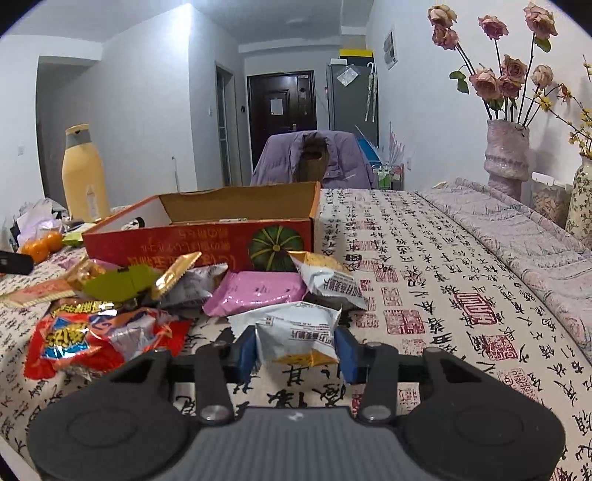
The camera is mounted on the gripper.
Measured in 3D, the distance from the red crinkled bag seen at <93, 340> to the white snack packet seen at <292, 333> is 15.6 cm.
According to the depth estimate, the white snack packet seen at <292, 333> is 13.3 cm from the camera.
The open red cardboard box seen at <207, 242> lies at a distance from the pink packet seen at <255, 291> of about 8.4 cm.
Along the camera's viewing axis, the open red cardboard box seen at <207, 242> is 28.4 cm out.
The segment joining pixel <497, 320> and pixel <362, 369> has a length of 20.5 cm.
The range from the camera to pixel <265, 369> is 18.7 cm.
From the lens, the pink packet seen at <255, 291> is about 24.7 cm away.
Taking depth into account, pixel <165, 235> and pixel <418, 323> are 27.4 cm apart.
